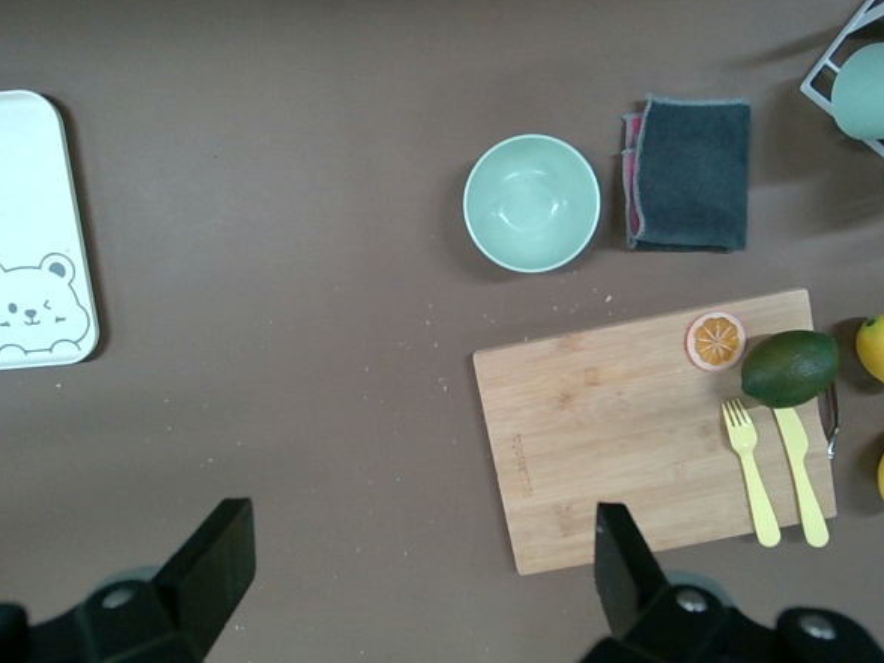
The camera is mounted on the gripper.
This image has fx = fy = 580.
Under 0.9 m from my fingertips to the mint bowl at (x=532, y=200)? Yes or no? Yes
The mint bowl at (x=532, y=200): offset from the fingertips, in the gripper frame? 7.5 cm to the right; 11.2 cm up; 39.8 cm forward
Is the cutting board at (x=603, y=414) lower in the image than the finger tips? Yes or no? No
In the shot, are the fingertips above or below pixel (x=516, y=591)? Above
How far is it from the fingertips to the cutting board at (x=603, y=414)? ~43.3 cm
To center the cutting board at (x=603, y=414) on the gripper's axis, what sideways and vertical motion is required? 14.7 cm to the right; 9.4 cm down
